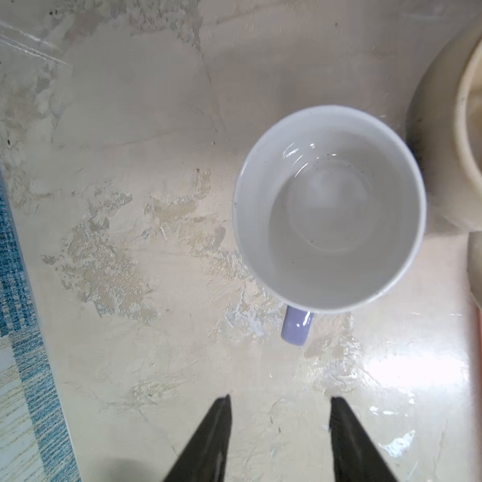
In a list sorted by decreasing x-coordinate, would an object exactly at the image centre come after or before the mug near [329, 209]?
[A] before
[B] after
B

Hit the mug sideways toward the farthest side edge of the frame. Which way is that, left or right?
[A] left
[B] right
A

